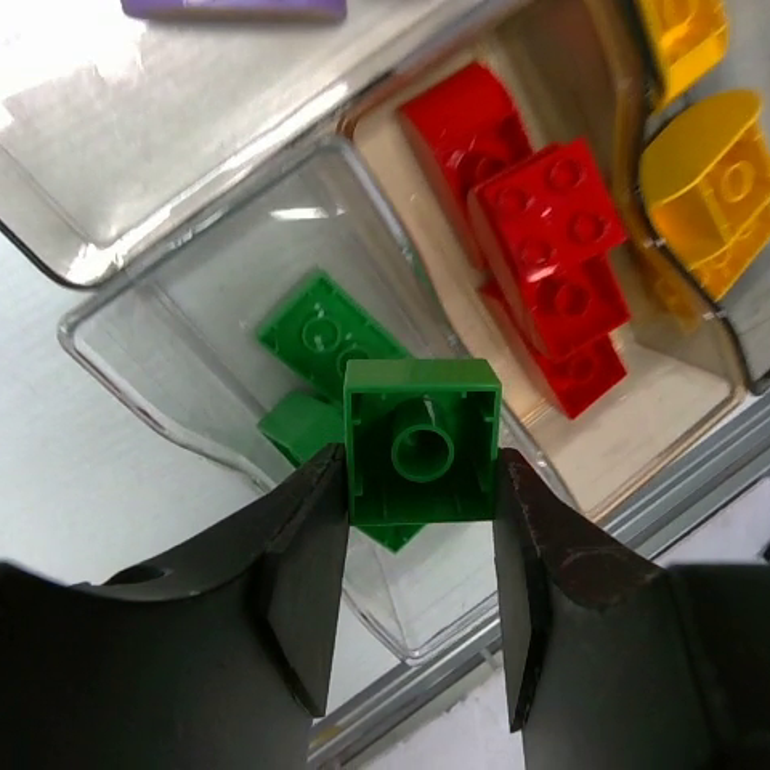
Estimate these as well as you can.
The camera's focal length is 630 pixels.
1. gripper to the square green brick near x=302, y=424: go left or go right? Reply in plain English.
From what I can see, left.
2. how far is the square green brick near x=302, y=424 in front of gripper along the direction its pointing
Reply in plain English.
Something like 4.2 cm.
